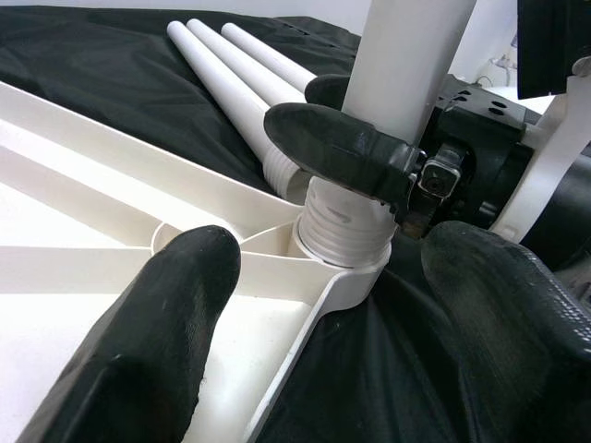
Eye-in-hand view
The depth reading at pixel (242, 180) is 29 cm.
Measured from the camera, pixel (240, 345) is 17 cm away.
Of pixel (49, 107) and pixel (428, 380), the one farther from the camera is pixel (49, 107).
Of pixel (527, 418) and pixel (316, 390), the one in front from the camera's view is pixel (527, 418).
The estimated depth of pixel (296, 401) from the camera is 18 cm.
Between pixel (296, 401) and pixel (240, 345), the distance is 4 cm.
